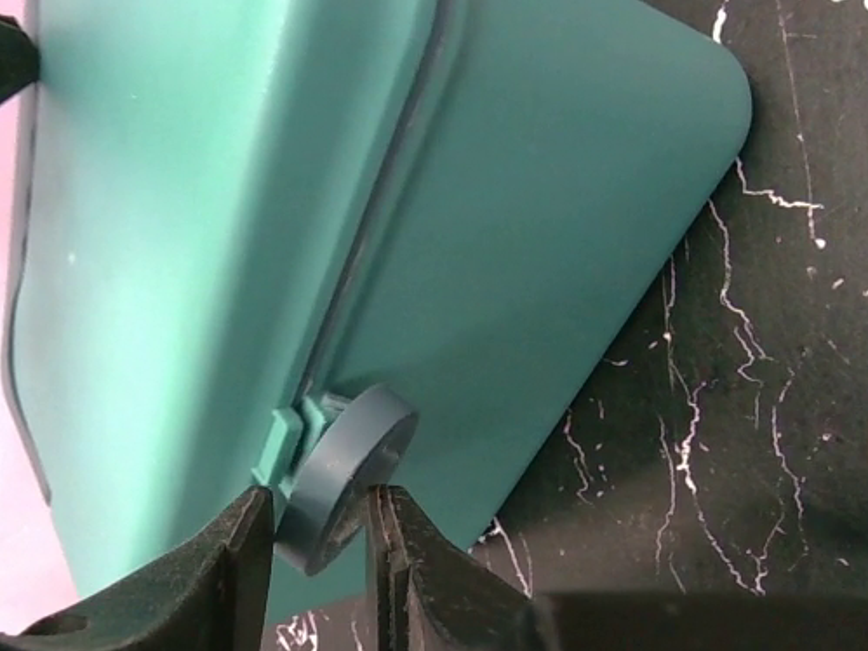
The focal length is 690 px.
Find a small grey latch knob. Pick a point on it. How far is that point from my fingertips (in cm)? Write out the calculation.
Where the fingertips would meet: at (318, 498), depth ≈ 14.9 cm
Small grey latch knob: at (352, 463), depth ≈ 13.8 cm
Ahead = object depth - fingertip depth = 13.8 - 14.9 = -1.1 cm
Right of the fingertips ≈ 0.7 cm
Down from the fingertips ≈ -0.8 cm
Straight-line distance = sqrt(ahead^2 + right^2 + down^2) = sqrt((-1.1)^2 + 0.7^2 + (-0.8)^2) = 1.5 cm
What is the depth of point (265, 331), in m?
0.14
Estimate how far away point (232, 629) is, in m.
0.09
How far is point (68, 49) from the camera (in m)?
0.17
